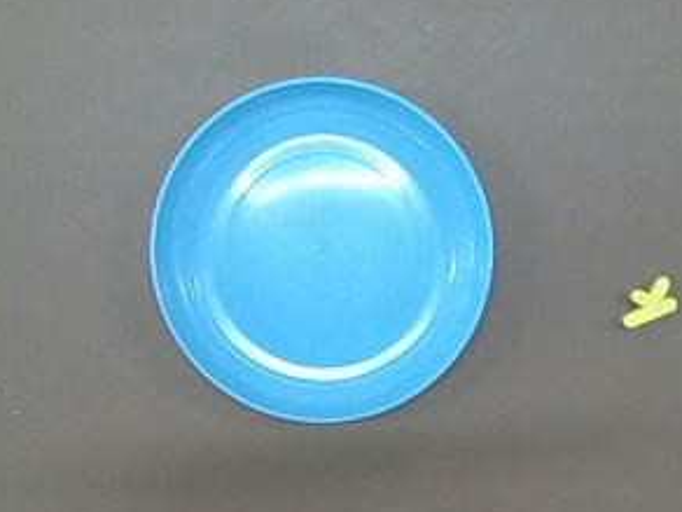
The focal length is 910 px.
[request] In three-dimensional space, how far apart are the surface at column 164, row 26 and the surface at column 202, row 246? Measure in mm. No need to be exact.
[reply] roughly 130 mm
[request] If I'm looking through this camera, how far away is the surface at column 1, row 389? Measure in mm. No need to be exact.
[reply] roughly 549 mm
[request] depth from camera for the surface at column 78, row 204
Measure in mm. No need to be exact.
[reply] roughly 548 mm
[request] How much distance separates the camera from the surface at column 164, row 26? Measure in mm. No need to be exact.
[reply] roughly 546 mm
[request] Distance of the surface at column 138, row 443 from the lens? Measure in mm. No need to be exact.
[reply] roughly 550 mm
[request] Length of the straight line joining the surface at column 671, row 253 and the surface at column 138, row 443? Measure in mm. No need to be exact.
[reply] roughly 344 mm
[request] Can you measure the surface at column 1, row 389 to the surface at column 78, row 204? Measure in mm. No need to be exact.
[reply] roughly 124 mm
